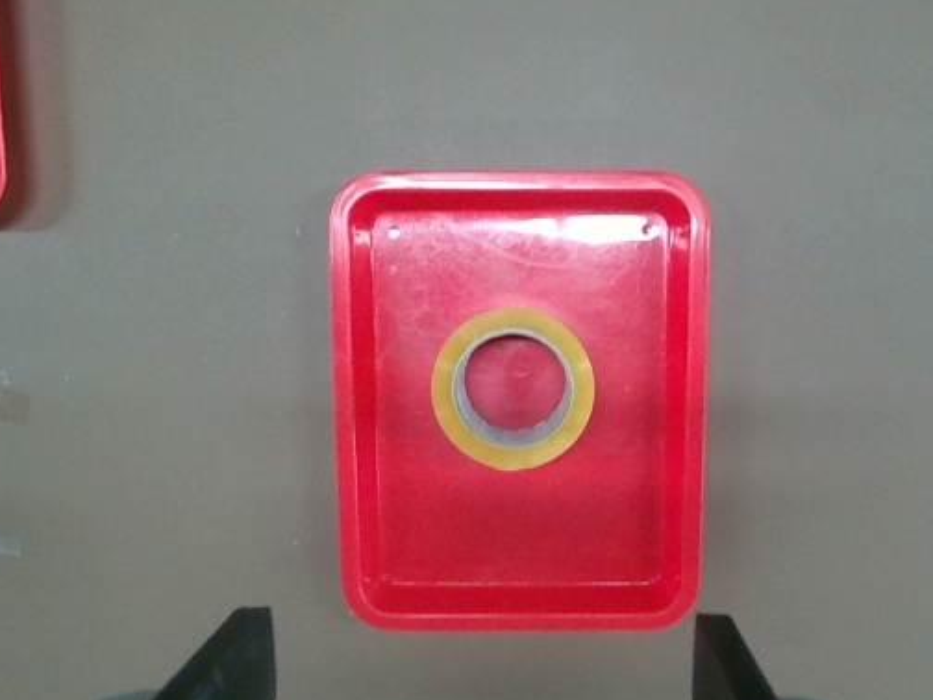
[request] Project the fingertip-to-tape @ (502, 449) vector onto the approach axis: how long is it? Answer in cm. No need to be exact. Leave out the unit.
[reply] 33
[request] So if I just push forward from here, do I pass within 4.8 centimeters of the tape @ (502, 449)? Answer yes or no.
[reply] Yes
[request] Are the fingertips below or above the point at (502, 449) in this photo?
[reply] Below
